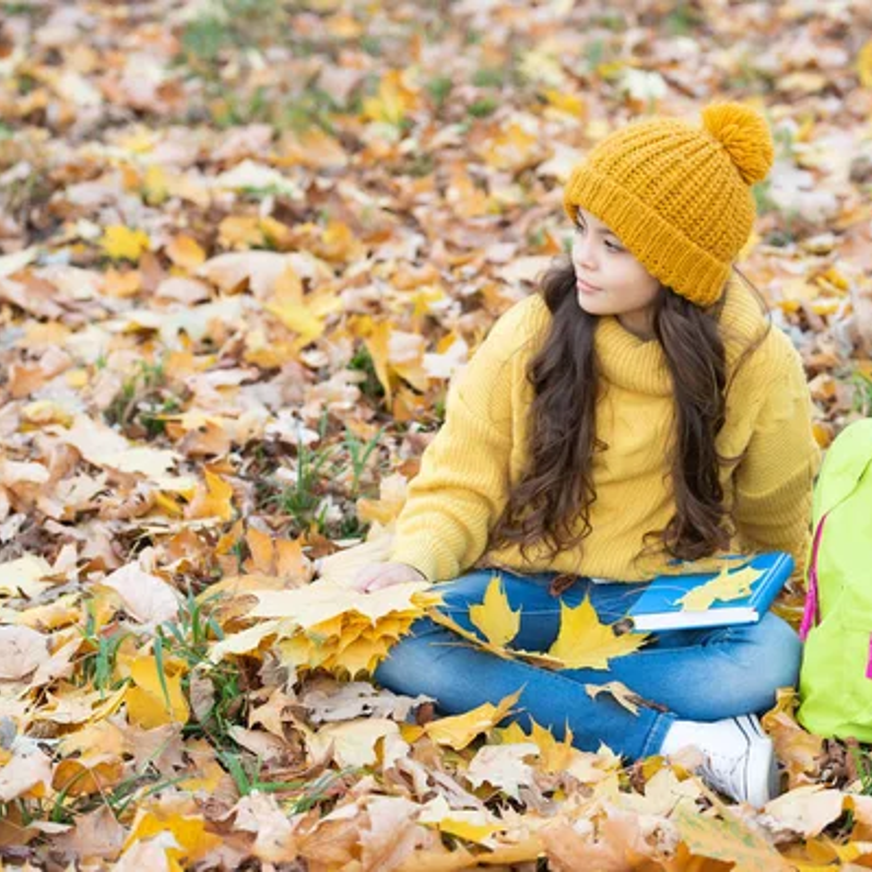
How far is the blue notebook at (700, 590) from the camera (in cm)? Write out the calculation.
Edge pixels: (631, 606), (786, 583)
Physical span ≈ 30.0 cm
Apparent span = √((786 - 631)² + (606 - 583)²) = 157 px
Focal length ≈ 1430 px
Depth = focal length × physical span / apparent span = 1430 × 30.0 / 157 = 273.2 cm
